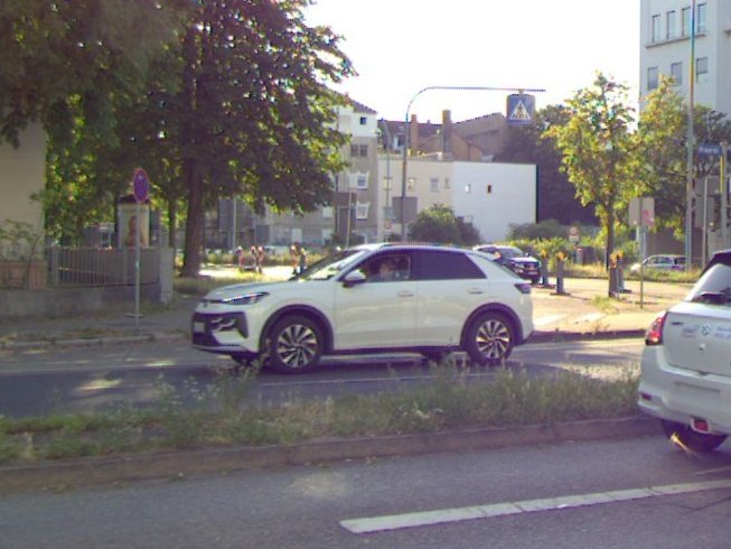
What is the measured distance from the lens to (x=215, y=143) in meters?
46.4

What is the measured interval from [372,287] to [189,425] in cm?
639

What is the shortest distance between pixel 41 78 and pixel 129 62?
58.5 inches

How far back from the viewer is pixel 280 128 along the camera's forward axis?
41133 millimetres

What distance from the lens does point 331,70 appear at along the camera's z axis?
4229cm

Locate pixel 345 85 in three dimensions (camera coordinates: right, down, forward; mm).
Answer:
(-692, -7249, 44294)

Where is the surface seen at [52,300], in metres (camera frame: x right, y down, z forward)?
(-6.07, 0.48, 23.03)

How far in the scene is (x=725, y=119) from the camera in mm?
65474

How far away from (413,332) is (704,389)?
7.23 metres

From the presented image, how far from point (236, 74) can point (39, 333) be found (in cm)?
2109

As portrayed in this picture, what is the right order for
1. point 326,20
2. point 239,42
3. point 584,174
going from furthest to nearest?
point 584,174, point 326,20, point 239,42

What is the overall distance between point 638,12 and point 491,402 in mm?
72528

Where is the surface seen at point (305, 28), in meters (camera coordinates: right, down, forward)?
(-2.17, -8.89, 41.99)

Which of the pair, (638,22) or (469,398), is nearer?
(469,398)

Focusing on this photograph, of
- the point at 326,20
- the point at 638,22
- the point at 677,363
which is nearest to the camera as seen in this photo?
the point at 677,363

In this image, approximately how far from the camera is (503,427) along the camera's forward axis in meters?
7.93

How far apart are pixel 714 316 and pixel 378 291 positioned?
714 cm

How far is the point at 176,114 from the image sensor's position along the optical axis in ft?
130

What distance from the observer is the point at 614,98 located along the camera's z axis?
5281cm

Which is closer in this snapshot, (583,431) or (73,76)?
(583,431)

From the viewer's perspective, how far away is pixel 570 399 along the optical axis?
8373mm

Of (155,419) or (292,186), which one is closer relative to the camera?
(155,419)

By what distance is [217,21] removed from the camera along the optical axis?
40.3 m
